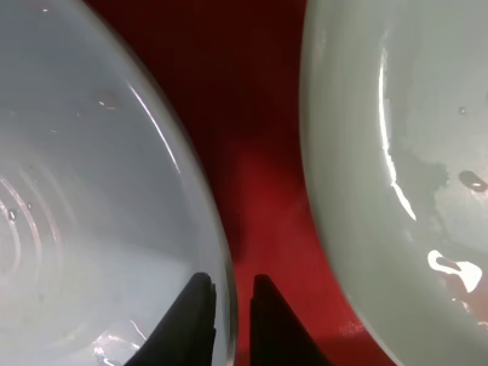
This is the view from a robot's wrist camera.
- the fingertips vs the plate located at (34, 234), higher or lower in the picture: lower
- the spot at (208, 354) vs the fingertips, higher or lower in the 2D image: lower
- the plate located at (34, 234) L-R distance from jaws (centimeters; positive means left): 6.0
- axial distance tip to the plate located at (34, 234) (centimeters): 2.6
